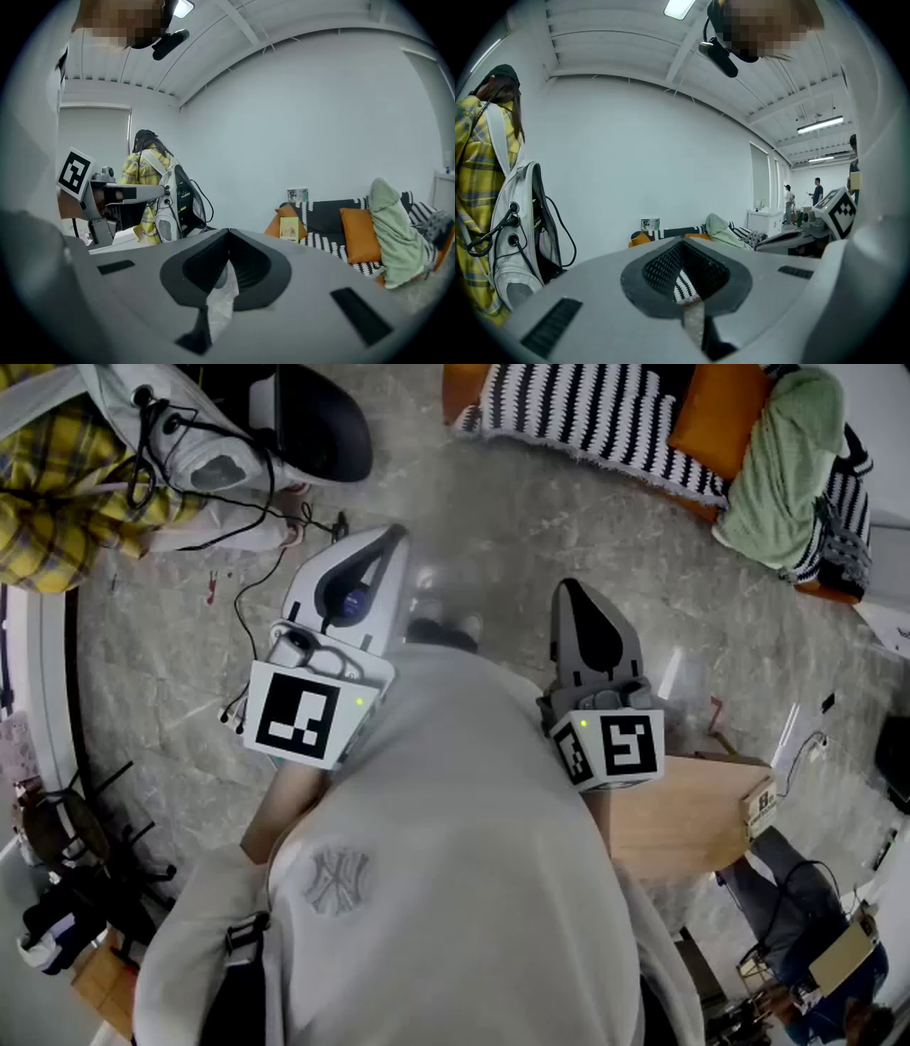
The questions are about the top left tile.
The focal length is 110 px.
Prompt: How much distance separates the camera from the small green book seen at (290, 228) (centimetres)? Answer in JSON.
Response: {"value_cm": 82.1}

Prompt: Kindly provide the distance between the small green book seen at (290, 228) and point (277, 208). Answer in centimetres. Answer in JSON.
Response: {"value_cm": 36.1}

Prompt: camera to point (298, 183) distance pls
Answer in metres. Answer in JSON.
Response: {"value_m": 1.003}

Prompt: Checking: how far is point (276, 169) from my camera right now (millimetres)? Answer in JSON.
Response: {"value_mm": 1138}

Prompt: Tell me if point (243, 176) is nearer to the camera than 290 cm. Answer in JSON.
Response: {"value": true}

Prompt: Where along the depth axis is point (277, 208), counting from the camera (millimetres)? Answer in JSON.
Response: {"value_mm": 1168}

